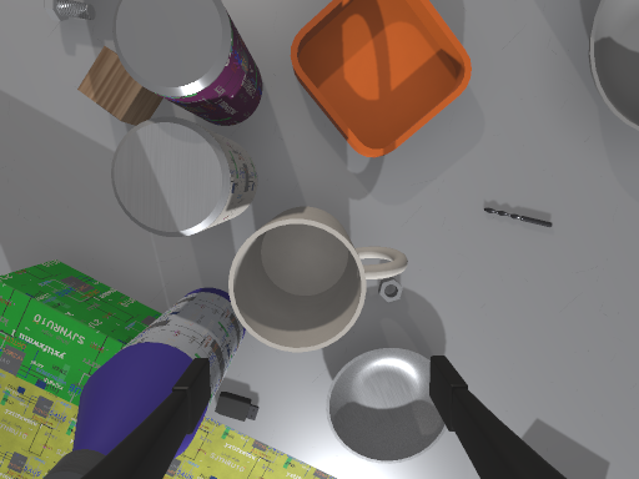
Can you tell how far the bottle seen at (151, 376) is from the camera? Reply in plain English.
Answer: 205 millimetres from the camera.
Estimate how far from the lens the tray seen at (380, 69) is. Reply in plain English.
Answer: 319 millimetres, roughly.
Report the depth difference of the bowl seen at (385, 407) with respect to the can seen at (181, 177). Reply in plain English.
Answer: My estimate is 138 millimetres.
